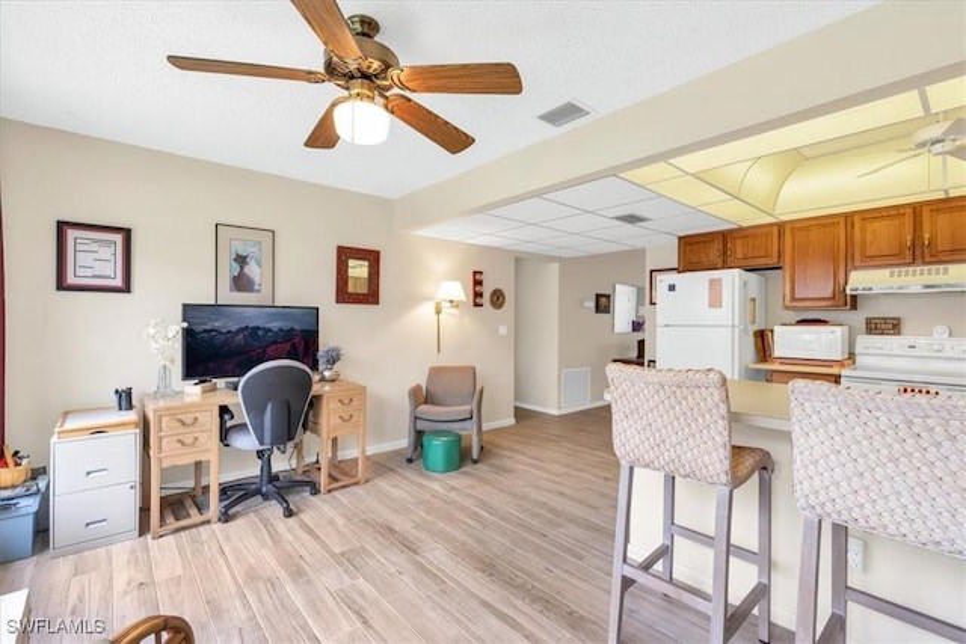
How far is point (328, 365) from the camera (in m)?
3.682
